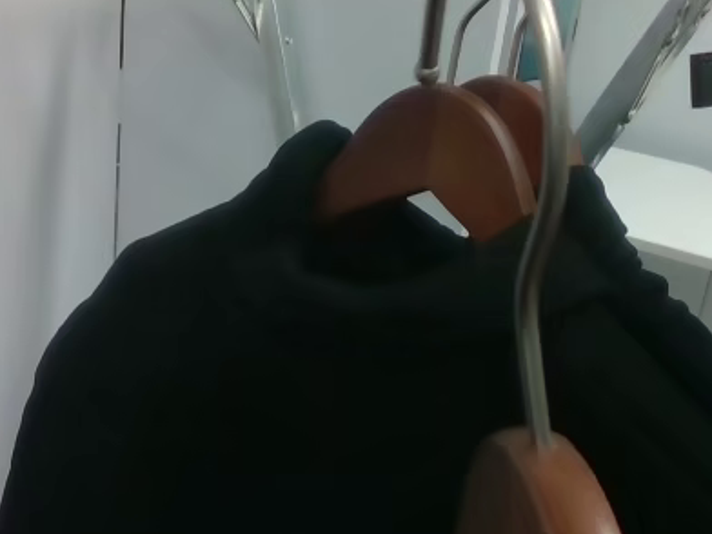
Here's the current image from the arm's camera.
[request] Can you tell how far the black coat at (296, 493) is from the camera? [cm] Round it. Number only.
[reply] 50
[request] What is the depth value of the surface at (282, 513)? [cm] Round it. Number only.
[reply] 51
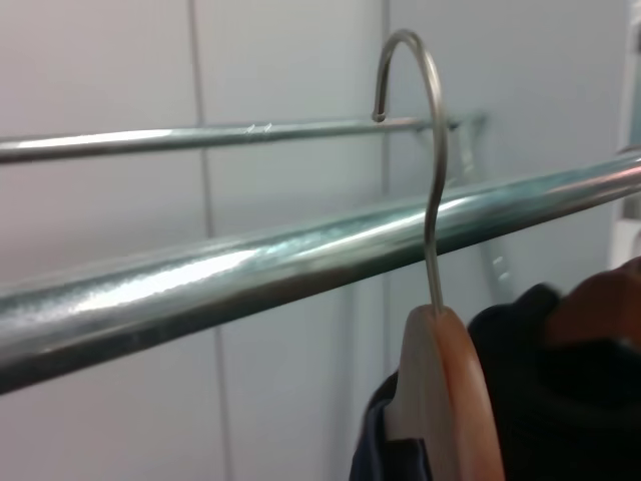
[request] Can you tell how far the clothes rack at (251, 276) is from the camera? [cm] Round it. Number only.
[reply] 19
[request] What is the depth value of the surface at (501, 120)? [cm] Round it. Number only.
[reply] 97
